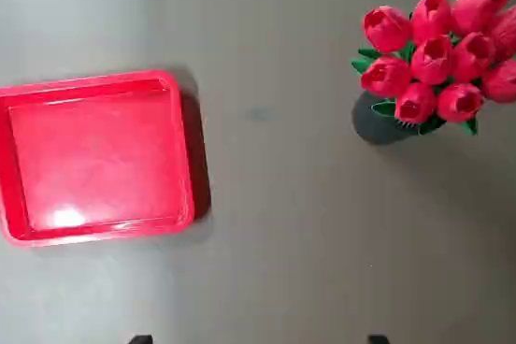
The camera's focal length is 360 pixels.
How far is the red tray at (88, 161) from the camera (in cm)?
58.4
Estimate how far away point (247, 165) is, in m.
0.62
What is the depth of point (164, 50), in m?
0.60
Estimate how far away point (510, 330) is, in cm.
64.4
